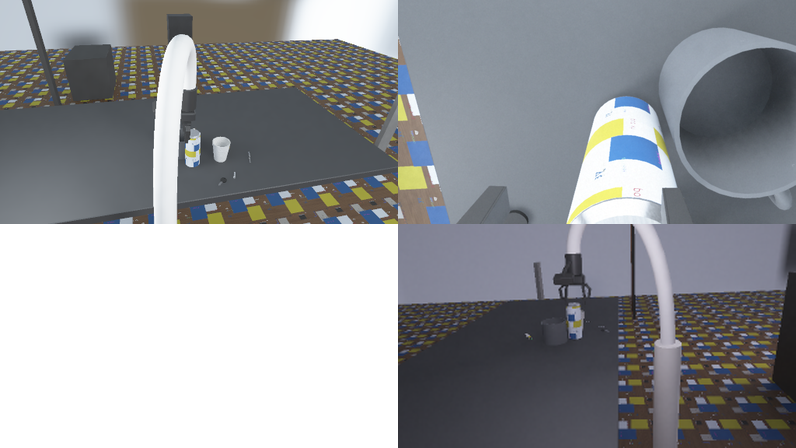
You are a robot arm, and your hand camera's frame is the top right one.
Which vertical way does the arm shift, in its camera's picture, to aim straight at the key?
down
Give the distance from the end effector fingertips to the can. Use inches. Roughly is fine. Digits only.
1
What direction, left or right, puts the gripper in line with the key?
left
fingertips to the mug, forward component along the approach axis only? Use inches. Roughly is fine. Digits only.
5
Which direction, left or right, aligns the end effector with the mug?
right
